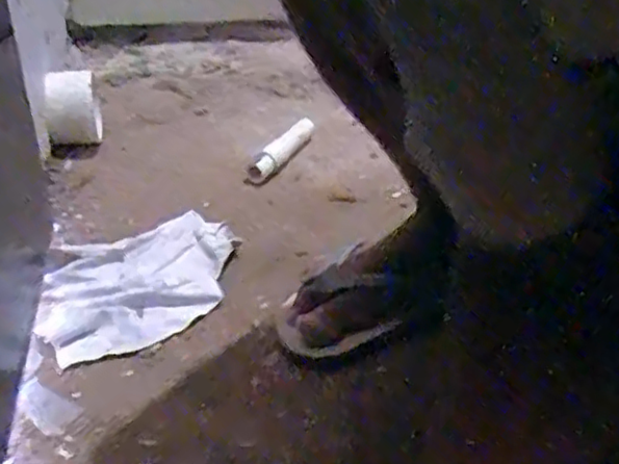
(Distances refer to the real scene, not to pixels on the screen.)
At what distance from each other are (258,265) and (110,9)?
77.8 cm

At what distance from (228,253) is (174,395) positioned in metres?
0.18

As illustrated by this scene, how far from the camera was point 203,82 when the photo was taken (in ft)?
3.54

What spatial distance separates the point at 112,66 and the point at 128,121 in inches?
9.54

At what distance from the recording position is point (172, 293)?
68.2 centimetres

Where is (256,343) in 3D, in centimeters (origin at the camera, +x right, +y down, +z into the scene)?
(-4.7, 9.9, 63.2)

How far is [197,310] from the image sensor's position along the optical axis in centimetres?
66.8

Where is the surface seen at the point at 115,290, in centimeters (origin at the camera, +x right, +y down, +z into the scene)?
(-18.5, 5.6, 67.9)

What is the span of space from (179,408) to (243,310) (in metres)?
0.12

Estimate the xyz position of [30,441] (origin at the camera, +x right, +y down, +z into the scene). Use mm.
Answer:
(-214, 161, 546)

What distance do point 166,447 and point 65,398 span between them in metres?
0.10

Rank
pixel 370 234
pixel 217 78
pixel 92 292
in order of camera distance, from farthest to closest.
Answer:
pixel 217 78, pixel 370 234, pixel 92 292

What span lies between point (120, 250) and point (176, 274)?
0.215 feet

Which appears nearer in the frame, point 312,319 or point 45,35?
point 312,319

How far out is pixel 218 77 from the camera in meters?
1.09

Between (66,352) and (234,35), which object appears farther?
(234,35)

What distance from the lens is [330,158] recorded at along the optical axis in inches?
35.80

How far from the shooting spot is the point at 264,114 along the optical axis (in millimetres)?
1039

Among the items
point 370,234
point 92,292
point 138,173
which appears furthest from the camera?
point 138,173

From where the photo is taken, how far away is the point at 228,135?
100.0 cm

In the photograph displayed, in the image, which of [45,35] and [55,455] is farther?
[45,35]

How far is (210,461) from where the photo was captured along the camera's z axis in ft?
1.77

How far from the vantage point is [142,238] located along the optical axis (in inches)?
28.83
